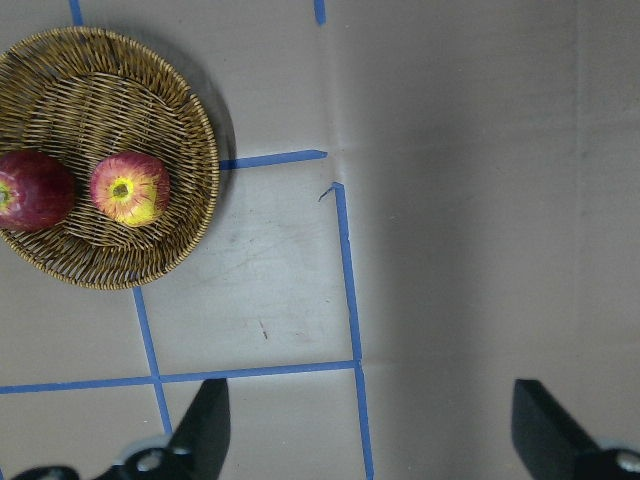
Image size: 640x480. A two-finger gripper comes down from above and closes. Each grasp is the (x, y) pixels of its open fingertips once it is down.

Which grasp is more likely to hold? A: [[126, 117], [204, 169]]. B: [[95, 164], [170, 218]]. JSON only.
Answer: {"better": "B", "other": "misses"}

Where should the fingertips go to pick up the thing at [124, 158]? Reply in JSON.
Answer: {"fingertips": [[119, 140], [154, 232]]}

